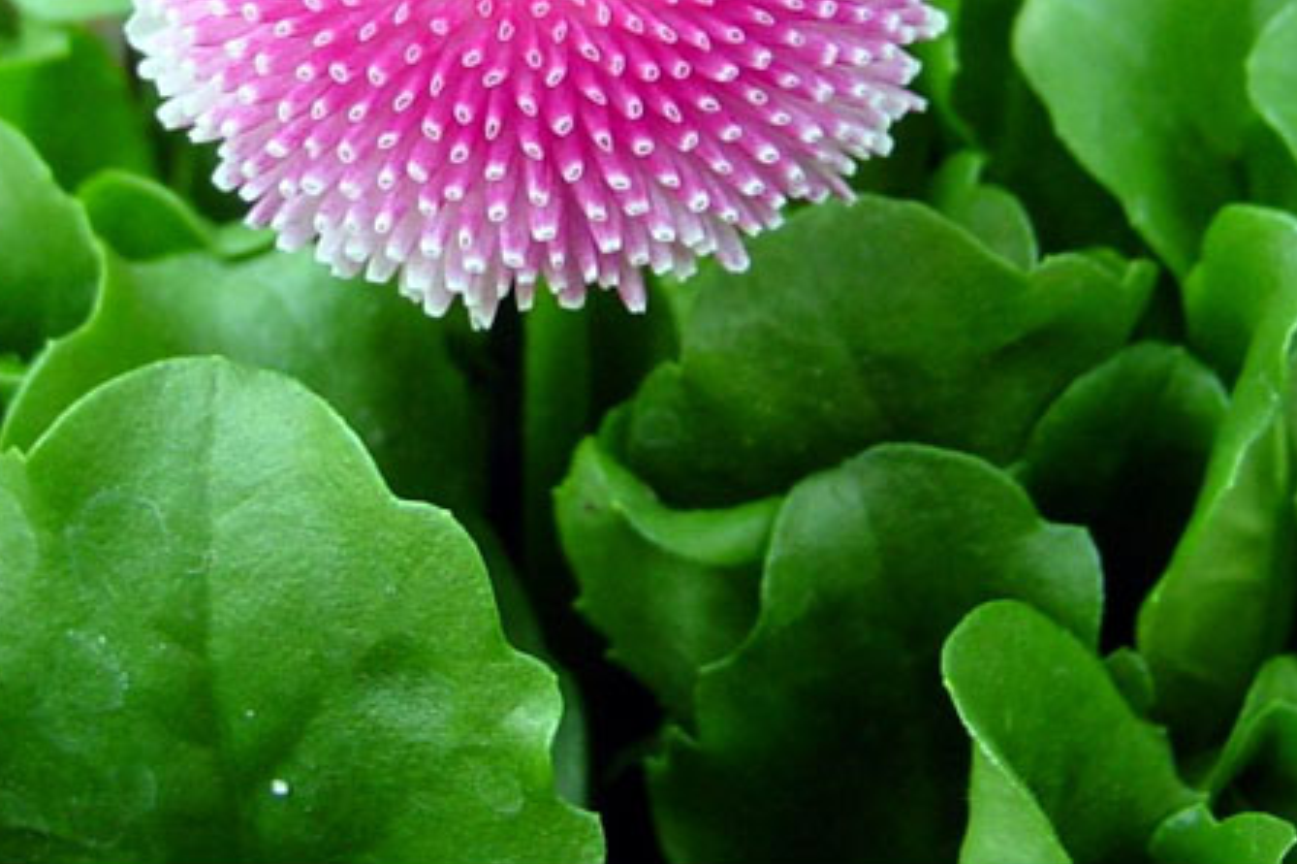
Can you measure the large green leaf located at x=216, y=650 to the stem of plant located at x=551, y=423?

2.4 cm.

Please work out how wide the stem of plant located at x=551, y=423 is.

0.3 cm.

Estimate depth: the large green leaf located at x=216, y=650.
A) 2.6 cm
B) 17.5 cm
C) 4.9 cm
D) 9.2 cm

B

